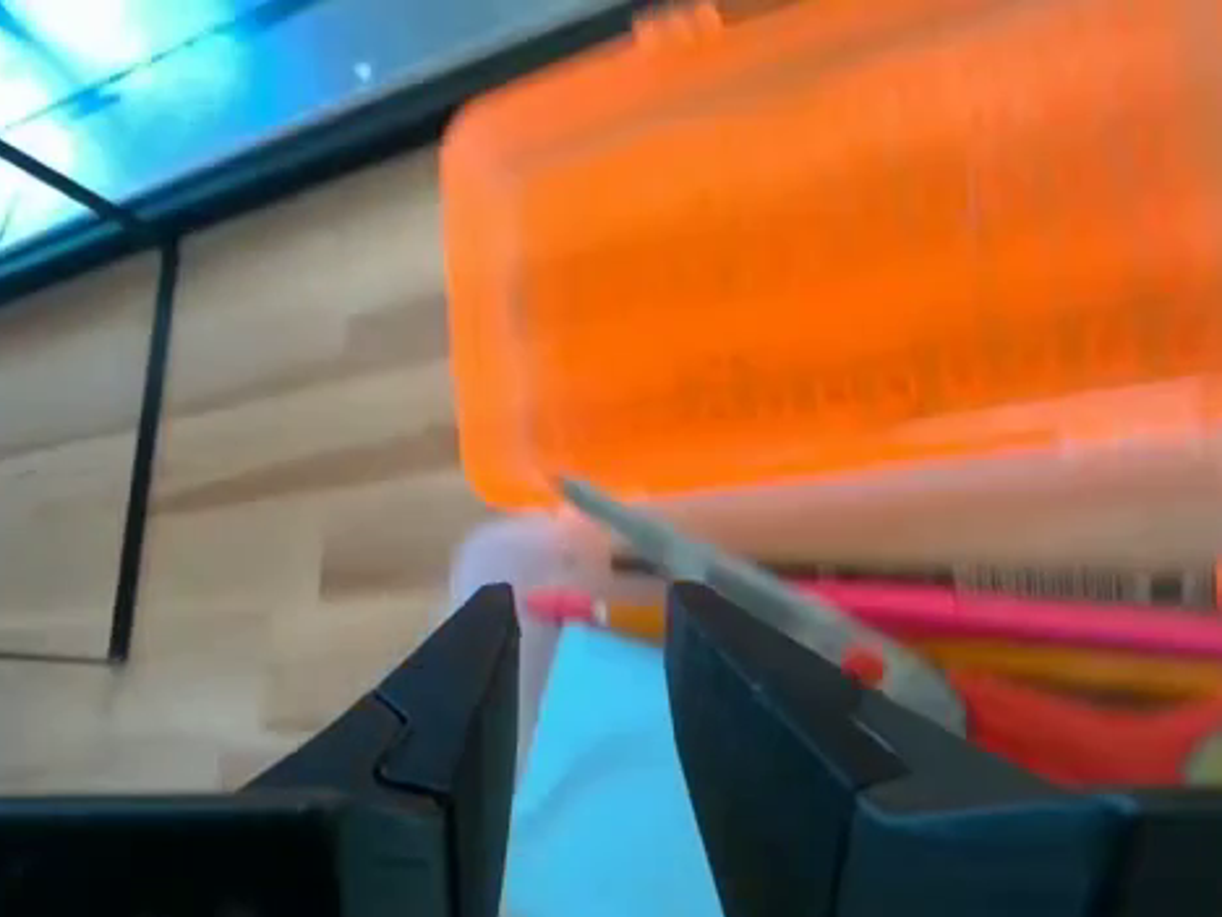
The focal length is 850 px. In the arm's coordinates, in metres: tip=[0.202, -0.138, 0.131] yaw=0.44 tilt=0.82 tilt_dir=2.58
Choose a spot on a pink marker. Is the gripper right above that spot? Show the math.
Pink marker: pixel (1084, 625)
Spot straight below the gripper: (830, 684)
Error right in the image ≈ 0.060 m
Error up in the image ≈ 0.013 m
Image right, in the arm's axes = (cos(yaw), sin(yaw)) = (cos(0.44), sin(0.44)) = (0.905, 0.426)
Image up, in the arm's axes = (-sin(yaw), cos(yaw)) = (-0.426, 0.905)
Move = error right × image right + error up × image up = 0.060 × (0.905, 0.426) + 0.013 × (-0.426, 0.905) = (0.049, 0.037) m
Target = tip + move = (0.202, -0.138) + (0.049, 0.037) = (0.251, -0.101) m
Distance to move = √(0.049² + 0.037²) = 0.061 m
Lined up (within 0.02 m)? 0.061 ≥ 0.02, so no
